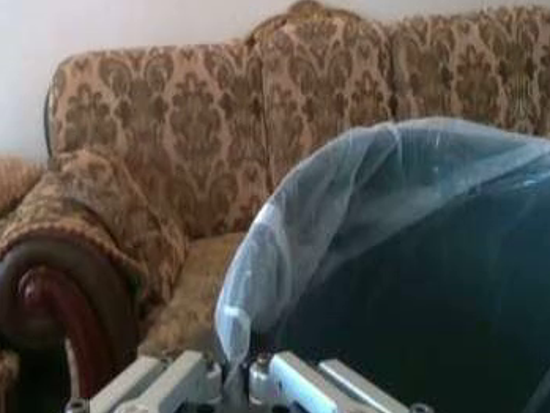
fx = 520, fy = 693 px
what depth is the spot at pixel x=262, y=104 at

Its depth is about 192cm.

distance camera the spot at pixel x=467, y=63

It's roughly 212cm from the lens.

How far from the spot at pixel x=109, y=70 is the spot at pixel x=382, y=35?

Estimated: 107cm.

Calculate the distance from the spot at pixel x=262, y=104 to the spot at pixel x=189, y=314.

It's about 82cm.

need distance the spot at pixel x=21, y=82 to the spot at pixel x=13, y=407

Somewhere around 105cm.

Which of the spot at pixel x=189, y=314 and the spot at pixel x=109, y=70 is at the front, depth-wise?

I'd say the spot at pixel x=189, y=314.

Need depth of the spot at pixel x=21, y=82 from the camera.

Estimated at 187cm.

